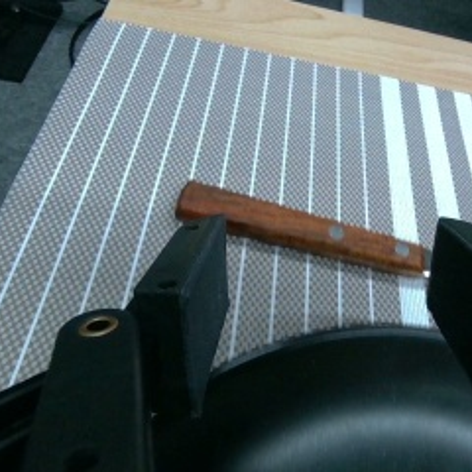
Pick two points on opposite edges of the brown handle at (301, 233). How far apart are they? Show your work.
True span ≈ 1.4 cm
Endpoints: (297, 249), (306, 215)
Span in the image = sqrt((306 - 297)^2 + (249 - 215)^2) = 35 px
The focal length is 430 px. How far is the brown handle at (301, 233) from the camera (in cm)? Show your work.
Depth = focal length * true span / span in the image = 430 * 1.4 / 35 = 17.2 cm
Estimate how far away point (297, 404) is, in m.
0.121
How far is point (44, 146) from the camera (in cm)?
17.2
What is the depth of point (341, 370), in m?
0.125
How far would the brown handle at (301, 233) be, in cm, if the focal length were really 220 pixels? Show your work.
Depth = focal length * true span / span in the image = 220 * 1.4 / 35 = 8.8 cm
